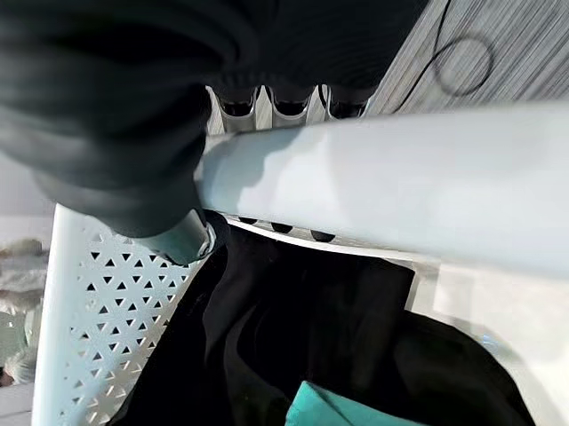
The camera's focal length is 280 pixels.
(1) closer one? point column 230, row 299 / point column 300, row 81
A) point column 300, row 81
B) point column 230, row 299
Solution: A)
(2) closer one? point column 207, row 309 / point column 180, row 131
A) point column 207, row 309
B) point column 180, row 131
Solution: B)
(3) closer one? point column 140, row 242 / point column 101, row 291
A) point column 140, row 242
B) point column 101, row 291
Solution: A)
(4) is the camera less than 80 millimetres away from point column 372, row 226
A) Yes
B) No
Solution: A)
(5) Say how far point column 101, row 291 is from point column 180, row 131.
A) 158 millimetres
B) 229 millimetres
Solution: A)
